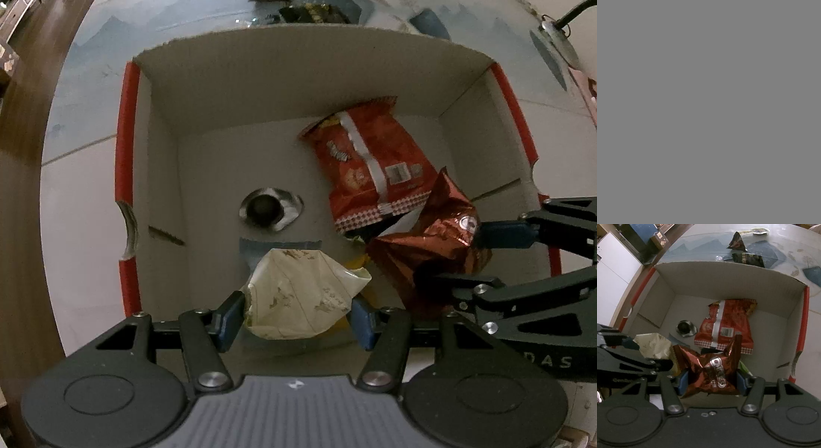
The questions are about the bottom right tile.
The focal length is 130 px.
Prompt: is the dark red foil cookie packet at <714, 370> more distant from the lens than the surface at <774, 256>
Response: no

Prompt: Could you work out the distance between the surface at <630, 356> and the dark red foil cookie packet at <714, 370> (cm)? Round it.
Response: Around 9 centimeters.

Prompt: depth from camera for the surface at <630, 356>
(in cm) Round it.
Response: 12 centimeters or so.

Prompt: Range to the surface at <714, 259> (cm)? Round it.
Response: About 32 centimeters from the camera.

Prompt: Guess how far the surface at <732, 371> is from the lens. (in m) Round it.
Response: Looks like 0.13 meters.

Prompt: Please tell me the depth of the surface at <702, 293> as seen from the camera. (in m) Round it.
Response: It's roughly 0.27 meters from the lens.

